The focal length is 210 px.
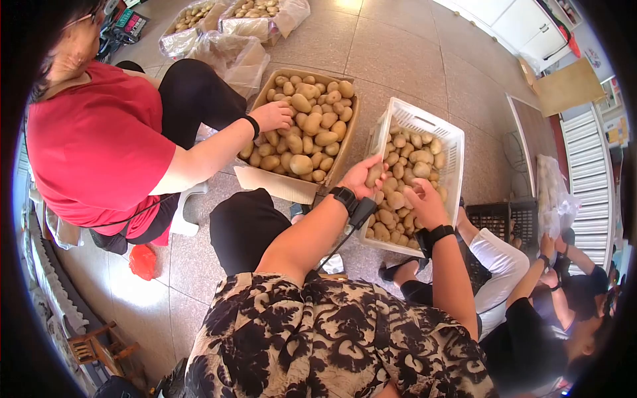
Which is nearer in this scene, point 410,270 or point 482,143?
point 410,270

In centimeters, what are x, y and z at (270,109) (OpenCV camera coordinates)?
(-15.7, -24.1, 53.8)

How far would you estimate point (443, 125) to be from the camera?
2.065 ft

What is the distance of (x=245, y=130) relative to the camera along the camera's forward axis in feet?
1.522

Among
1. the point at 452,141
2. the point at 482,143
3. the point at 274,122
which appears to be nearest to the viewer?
the point at 274,122

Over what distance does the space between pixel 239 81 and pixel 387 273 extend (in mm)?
940

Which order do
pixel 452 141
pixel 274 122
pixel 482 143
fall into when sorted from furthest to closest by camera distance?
pixel 482 143 > pixel 452 141 > pixel 274 122

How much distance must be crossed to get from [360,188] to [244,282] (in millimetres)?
313

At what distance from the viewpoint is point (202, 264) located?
739mm

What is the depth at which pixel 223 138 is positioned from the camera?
1.333 ft

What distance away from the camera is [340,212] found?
1.392ft

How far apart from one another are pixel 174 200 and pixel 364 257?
71.7 cm

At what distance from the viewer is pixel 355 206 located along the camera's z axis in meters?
0.437

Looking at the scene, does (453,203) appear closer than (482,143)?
Yes

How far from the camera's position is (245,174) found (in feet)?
2.050

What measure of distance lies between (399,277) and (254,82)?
948 millimetres

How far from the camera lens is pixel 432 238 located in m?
0.382

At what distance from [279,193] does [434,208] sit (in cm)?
49.3

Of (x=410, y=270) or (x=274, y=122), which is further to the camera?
(x=410, y=270)

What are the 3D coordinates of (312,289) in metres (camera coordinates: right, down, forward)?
(-0.019, 0.137, 0.270)

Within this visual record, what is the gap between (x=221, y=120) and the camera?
523 millimetres

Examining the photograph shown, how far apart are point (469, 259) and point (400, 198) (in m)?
0.667

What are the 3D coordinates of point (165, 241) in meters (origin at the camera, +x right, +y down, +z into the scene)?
(-0.550, 0.165, 0.527)
